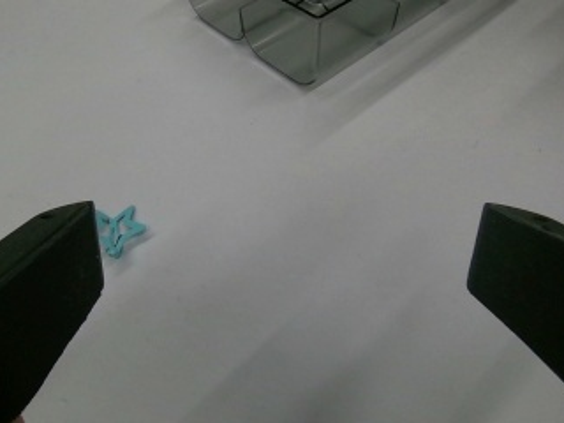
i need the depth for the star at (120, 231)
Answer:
Maybe 6.6 inches.
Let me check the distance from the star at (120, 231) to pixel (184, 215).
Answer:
Best guess: 1.1 inches.
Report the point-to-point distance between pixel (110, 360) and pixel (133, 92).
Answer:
My estimate is 5.9 inches.
